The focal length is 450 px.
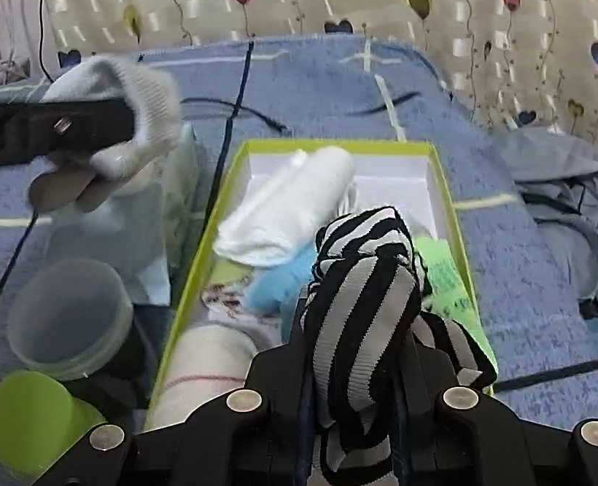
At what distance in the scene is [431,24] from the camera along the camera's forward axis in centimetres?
64.3

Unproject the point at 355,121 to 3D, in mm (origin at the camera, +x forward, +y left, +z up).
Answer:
(431, -55, 120)

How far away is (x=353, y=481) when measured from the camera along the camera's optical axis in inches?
3.68

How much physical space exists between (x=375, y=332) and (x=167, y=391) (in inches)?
5.03

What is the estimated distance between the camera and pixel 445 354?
9.3cm

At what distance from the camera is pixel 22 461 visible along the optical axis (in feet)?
0.47

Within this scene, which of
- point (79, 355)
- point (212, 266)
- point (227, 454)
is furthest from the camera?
point (212, 266)

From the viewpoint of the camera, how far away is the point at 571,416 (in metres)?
0.20

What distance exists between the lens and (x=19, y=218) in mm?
349

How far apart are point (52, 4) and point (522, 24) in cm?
79.9

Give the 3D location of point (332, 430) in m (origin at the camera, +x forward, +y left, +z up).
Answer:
(0.093, -0.007, -0.042)

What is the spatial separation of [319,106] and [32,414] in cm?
40.4

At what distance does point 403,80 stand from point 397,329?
0.46m

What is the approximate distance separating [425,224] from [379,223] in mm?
206

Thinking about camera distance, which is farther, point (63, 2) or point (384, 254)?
point (63, 2)

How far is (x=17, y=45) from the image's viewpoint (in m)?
0.76

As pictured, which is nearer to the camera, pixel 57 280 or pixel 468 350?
pixel 468 350

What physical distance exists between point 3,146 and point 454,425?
12.5 centimetres

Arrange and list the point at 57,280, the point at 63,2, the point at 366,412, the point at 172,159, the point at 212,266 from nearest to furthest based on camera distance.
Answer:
the point at 366,412 < the point at 57,280 < the point at 212,266 < the point at 172,159 < the point at 63,2

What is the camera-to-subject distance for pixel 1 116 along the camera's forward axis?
0.321ft

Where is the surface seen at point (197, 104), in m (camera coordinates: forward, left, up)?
(0.487, 0.117, 0.155)

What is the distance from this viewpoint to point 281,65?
0.54m

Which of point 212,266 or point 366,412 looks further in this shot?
point 212,266
